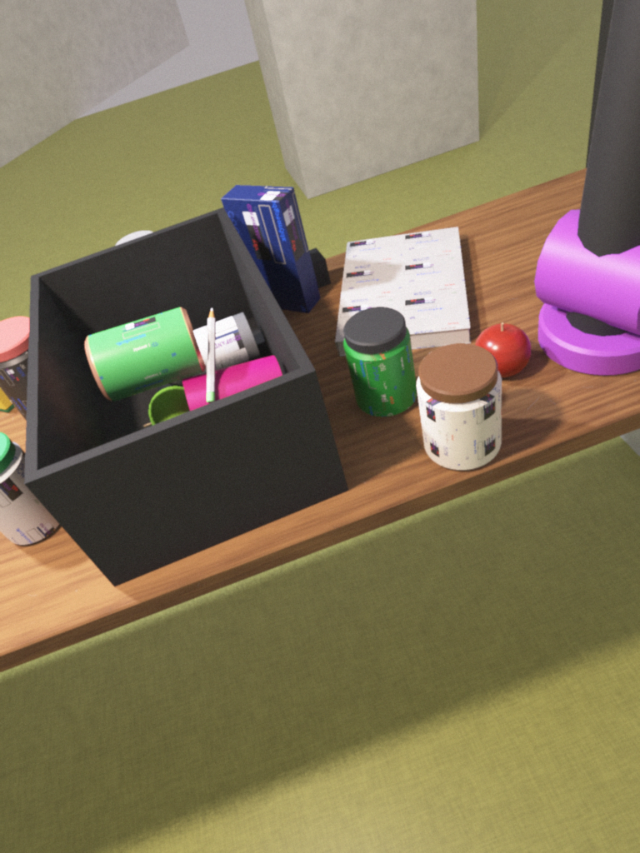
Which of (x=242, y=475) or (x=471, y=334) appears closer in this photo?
(x=242, y=475)

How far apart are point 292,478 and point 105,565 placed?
7.95 inches

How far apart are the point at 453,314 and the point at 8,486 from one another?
55.2 cm

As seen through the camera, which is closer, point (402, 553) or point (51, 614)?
point (51, 614)

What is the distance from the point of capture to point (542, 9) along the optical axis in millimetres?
4021

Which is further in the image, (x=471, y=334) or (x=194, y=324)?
(x=194, y=324)

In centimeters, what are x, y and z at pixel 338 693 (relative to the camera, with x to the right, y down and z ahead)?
(3.7, 53.3, 122.0)

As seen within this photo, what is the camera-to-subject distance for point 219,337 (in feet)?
2.558

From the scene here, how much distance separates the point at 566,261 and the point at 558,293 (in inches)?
1.44

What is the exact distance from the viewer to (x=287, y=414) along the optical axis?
0.551 meters

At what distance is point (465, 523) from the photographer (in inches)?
56.36

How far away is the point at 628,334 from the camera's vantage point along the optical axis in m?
0.674

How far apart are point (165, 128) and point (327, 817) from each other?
13.035ft

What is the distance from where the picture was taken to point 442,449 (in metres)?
0.618

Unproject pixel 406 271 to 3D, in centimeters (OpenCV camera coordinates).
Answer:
(12.3, -22.1, 86.9)

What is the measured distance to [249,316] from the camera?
904mm

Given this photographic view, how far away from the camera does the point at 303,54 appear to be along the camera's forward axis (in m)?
2.394
